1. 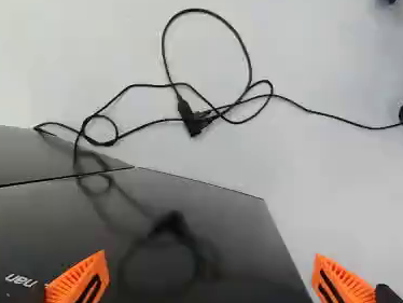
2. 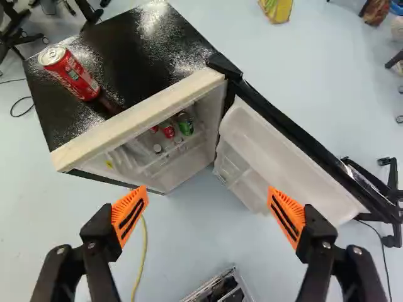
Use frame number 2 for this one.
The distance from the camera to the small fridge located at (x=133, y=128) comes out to 0.343 m.
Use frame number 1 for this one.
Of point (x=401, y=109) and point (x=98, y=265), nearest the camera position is point (x=98, y=265).
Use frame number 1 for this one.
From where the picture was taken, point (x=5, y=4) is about 1.028 m away.
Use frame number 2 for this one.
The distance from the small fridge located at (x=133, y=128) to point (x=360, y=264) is 0.390 m.
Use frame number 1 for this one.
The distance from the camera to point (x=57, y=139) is 0.943 m.
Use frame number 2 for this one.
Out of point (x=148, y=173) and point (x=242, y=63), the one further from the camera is point (x=242, y=63).
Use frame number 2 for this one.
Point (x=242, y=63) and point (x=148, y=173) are 1.353 m apart.
